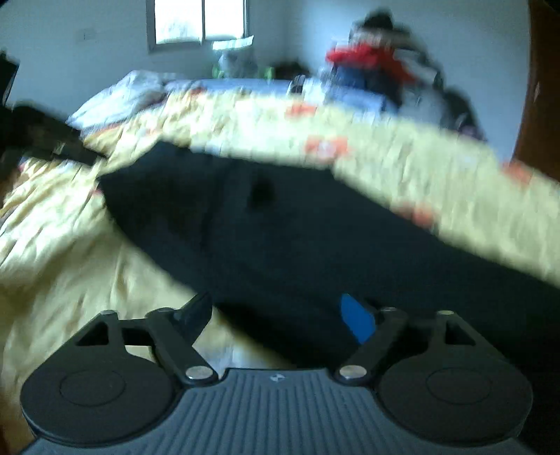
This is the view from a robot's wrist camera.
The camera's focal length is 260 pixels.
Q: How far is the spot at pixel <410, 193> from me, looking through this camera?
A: approximately 11.6 inches
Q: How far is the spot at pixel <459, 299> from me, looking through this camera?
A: approximately 5.7 inches
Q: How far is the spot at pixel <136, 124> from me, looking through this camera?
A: approximately 23.6 inches
